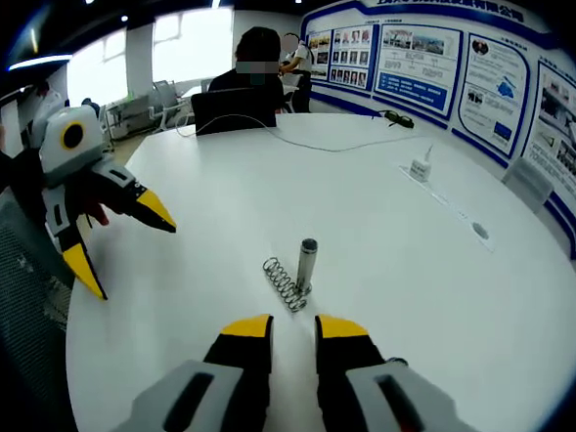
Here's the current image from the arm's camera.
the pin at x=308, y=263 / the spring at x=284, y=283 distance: 2 in
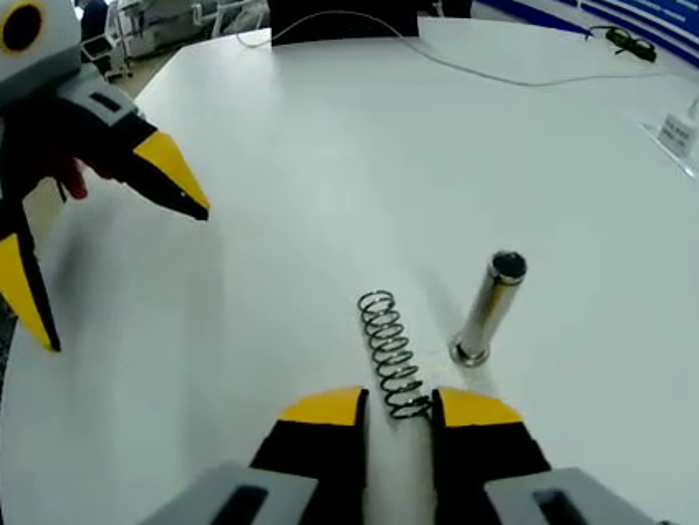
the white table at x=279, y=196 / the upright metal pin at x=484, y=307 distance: 6 in
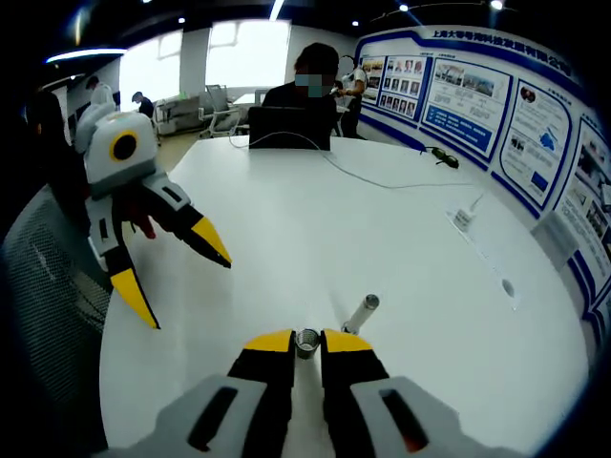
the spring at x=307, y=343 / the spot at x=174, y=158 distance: 122 in
